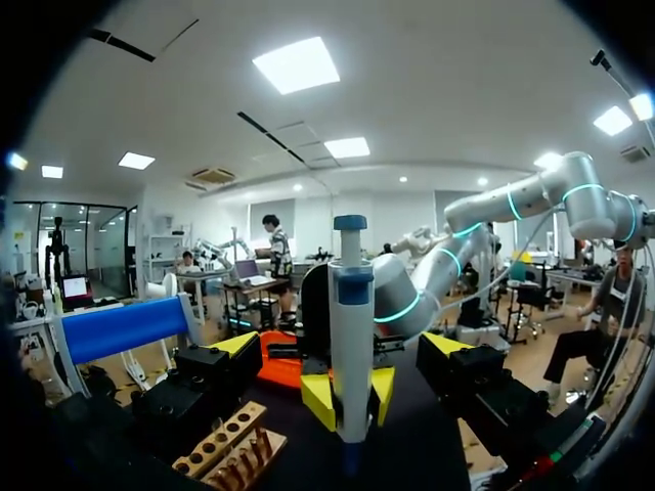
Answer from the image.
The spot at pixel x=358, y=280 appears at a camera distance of 0.11 meters.
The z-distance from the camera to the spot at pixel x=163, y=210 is 3.53 meters.
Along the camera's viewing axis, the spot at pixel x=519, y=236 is 4.22 meters out.
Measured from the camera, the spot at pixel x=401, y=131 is 2.47 meters away.
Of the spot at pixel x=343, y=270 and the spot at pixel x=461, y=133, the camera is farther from the spot at pixel x=461, y=133.
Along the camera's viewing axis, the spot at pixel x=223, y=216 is 5.45 meters out.
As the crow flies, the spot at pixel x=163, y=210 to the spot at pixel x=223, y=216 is 2.01 meters.
